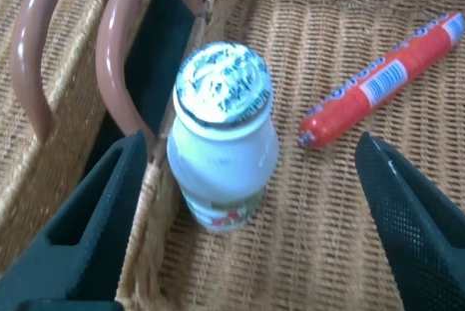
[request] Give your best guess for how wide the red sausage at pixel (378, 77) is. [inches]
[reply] 1.1 in
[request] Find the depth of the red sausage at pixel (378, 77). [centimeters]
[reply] 24.1 cm
